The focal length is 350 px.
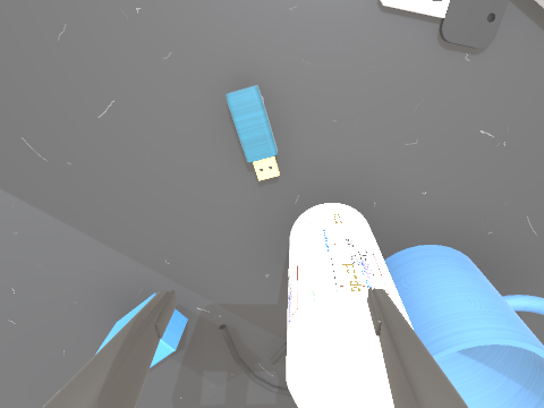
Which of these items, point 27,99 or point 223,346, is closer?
point 27,99

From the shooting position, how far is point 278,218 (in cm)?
21.1

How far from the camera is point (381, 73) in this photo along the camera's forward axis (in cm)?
17.4

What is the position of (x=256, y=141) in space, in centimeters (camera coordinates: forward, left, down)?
(18.2, 0.8, -3.3)

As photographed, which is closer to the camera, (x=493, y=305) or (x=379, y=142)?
(x=493, y=305)

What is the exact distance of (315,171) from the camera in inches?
7.79

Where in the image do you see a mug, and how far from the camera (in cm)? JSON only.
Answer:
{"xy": [483, 317], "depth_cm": 15.2}

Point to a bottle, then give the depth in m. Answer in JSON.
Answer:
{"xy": [336, 312], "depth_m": 0.121}

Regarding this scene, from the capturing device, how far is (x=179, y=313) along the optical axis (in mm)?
243

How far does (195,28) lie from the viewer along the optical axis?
17.3 cm

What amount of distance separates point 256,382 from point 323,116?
0.659 ft

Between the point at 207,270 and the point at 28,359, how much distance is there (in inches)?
6.26

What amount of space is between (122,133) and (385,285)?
0.515 feet

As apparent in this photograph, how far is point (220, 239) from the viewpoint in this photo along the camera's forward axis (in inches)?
8.65

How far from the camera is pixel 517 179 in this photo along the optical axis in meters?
0.192

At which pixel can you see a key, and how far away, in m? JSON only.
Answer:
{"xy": [460, 18], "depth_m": 0.159}

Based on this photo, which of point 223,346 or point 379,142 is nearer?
point 379,142

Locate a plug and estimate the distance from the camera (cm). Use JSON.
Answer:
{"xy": [254, 130], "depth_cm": 18.0}

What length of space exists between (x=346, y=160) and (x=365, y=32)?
0.065m

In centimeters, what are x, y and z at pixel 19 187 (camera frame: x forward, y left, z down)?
(21.3, 14.5, -1.0)

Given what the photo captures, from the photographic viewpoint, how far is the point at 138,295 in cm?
24.1
